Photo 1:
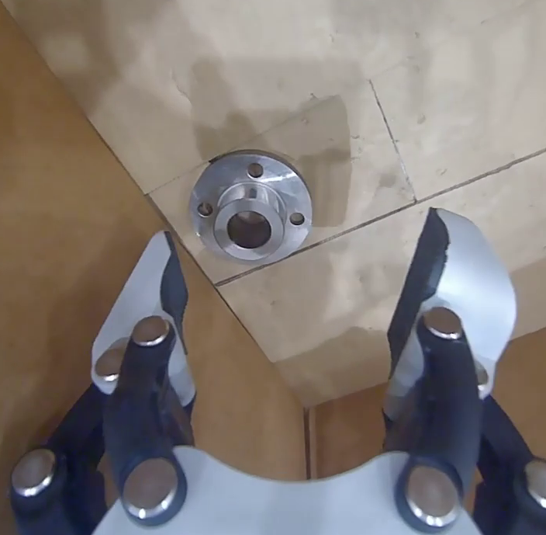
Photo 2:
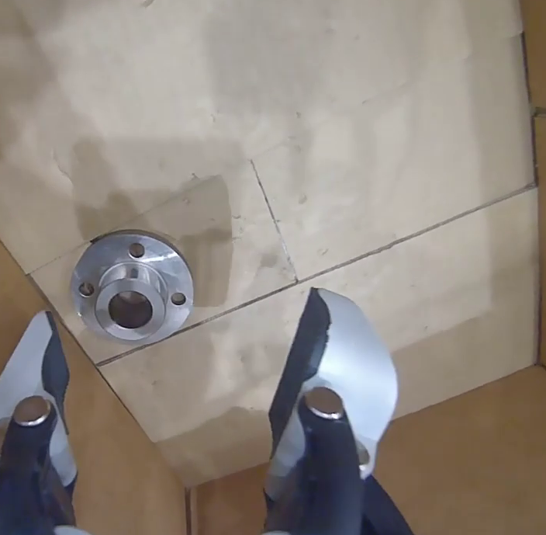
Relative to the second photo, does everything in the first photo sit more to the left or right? Right
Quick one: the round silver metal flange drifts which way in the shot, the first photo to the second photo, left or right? Left
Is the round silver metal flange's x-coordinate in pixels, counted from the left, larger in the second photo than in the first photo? No
